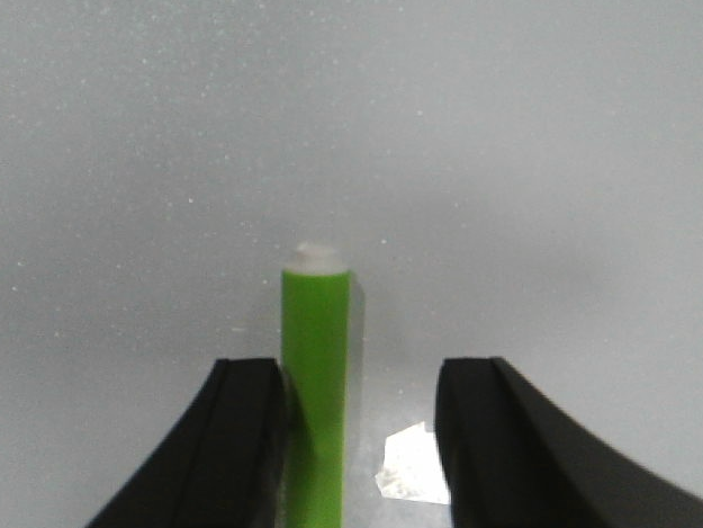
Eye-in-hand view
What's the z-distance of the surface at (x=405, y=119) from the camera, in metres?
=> 0.134 metres
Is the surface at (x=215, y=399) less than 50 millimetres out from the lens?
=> No
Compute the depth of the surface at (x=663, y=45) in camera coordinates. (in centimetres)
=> 13.3 centimetres
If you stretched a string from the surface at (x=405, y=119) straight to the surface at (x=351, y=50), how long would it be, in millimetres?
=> 21 millimetres
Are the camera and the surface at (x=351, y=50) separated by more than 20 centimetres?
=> No
